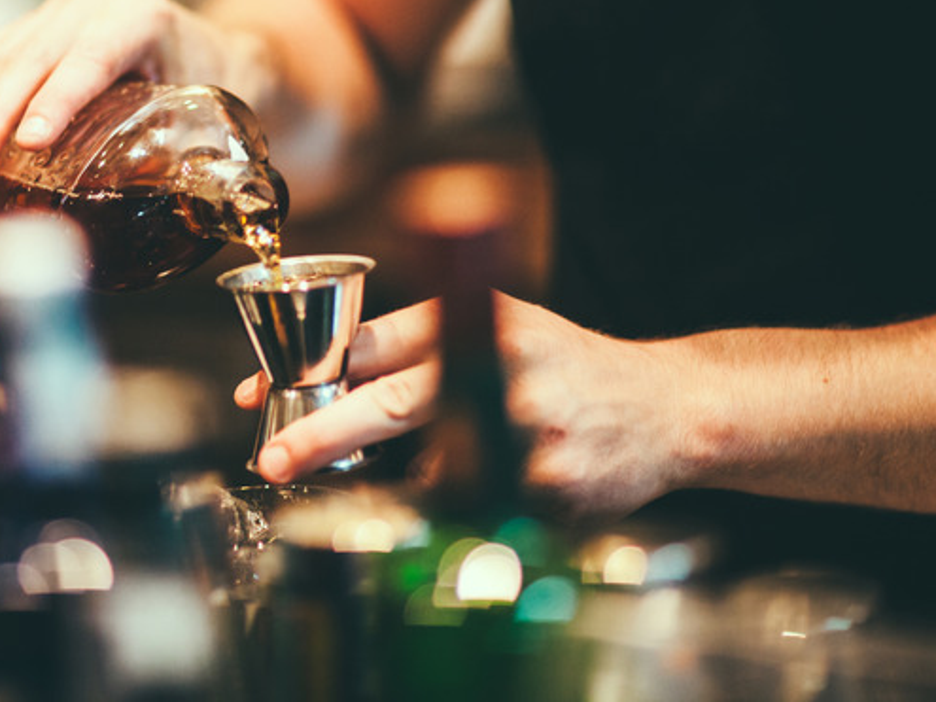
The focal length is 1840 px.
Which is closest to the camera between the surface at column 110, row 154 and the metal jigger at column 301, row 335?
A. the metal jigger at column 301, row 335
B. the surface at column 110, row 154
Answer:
A
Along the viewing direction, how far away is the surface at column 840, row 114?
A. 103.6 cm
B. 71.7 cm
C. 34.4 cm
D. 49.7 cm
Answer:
A
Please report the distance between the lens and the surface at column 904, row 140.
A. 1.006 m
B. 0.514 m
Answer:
A
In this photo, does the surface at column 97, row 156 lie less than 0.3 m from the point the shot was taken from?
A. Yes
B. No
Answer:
B
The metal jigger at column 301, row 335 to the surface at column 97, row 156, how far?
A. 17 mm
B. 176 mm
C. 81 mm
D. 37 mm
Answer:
B
